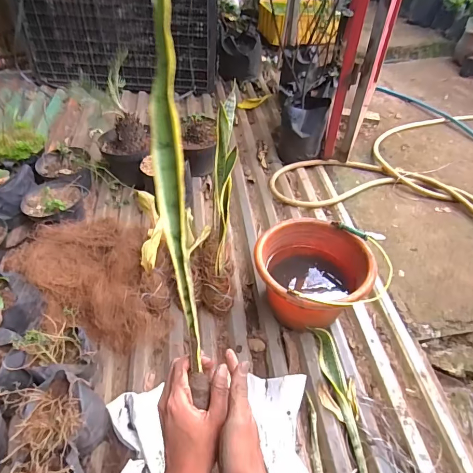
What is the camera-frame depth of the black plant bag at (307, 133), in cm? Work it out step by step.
Edge pixels: (308, 94), (296, 162)
Real span parallel to the image plane ≈ 26.2 cm
Span in pixels = √((308 − 296)² + (162 − 94)²) = 69 px
Focal length ≈ 370 px
Distance from the camera = focal length × real span ÷ span in pixels = 370 × 26.2 ÷ 69 = 140.5 cm
